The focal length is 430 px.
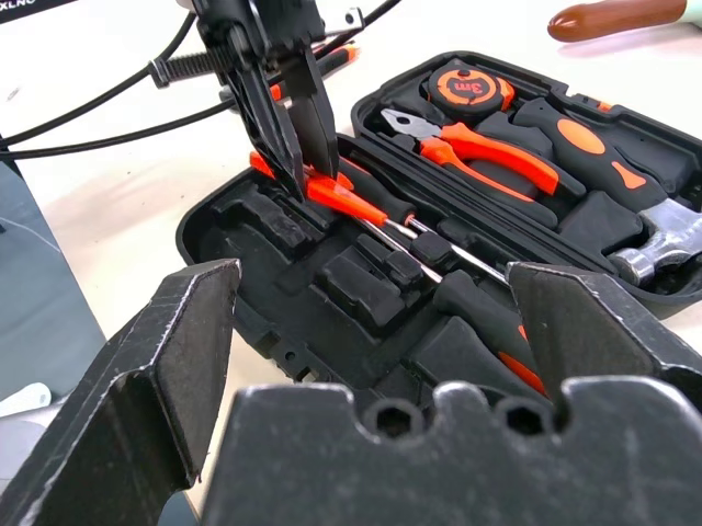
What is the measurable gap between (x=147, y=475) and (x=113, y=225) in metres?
0.288

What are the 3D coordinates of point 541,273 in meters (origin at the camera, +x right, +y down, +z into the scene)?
(0.039, 0.003, 0.089)

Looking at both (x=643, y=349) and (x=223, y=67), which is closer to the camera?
(x=643, y=349)

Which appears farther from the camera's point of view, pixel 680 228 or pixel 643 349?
pixel 680 228

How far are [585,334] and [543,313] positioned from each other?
0.61 inches

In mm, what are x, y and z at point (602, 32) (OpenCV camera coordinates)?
(227, -201, 389)

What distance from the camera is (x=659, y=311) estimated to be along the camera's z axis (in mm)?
218

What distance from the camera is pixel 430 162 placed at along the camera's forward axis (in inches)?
11.04

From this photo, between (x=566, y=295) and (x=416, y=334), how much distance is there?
5.98 inches

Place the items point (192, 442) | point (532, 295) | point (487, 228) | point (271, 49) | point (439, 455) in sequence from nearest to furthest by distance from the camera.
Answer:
point (439, 455) → point (192, 442) → point (532, 295) → point (271, 49) → point (487, 228)

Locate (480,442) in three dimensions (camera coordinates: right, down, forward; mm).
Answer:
(14, 19, 45)

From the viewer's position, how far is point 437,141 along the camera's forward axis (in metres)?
0.296

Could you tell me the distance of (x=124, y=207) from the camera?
318 mm

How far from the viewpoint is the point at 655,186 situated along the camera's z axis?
0.261 meters

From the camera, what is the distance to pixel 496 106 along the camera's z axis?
0.324 meters

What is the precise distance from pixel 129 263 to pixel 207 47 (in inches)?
5.81

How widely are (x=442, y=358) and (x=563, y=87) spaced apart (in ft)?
0.784

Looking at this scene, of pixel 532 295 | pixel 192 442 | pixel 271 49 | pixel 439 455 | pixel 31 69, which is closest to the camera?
pixel 439 455

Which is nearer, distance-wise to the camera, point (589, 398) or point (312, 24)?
point (589, 398)

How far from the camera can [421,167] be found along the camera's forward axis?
0.917ft

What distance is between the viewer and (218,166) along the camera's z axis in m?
0.338

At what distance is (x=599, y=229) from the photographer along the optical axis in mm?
246

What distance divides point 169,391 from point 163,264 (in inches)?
9.42
